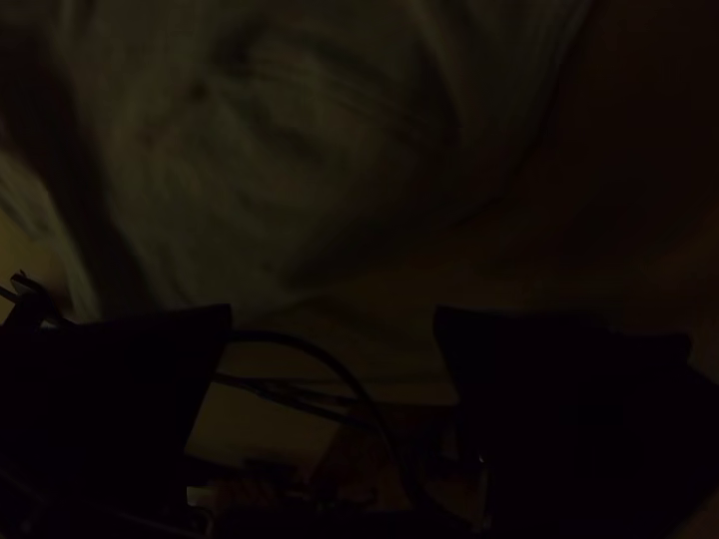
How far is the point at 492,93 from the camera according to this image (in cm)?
7.5

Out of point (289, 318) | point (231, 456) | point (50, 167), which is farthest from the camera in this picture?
point (231, 456)

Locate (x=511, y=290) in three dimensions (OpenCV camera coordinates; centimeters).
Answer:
(6.5, 1.1, 13.8)

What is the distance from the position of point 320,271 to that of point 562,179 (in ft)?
0.310

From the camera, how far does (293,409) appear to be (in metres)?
0.248

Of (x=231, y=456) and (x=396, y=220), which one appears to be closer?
(x=396, y=220)

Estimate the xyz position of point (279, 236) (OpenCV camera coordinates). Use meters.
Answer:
(-0.028, -0.012, 0.118)

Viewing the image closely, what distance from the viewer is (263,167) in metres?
0.098

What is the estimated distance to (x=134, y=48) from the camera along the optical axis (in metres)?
0.068

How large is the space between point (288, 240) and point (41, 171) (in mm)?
101

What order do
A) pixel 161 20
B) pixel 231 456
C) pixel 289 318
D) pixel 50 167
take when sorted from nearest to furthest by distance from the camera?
1. pixel 161 20
2. pixel 50 167
3. pixel 289 318
4. pixel 231 456

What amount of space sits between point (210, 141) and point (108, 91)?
1.64 inches

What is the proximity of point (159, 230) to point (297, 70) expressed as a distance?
85mm

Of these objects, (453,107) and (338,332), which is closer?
(453,107)

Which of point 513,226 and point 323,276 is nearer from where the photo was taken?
point 513,226

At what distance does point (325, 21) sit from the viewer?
0.067 metres

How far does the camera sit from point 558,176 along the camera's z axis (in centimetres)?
9.7

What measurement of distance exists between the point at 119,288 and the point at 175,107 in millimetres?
101

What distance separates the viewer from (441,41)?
6.7 centimetres

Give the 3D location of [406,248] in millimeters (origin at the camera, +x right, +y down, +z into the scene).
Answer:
(17, -7, 121)

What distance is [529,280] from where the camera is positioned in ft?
0.436

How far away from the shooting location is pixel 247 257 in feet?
0.417

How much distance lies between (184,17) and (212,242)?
82 millimetres
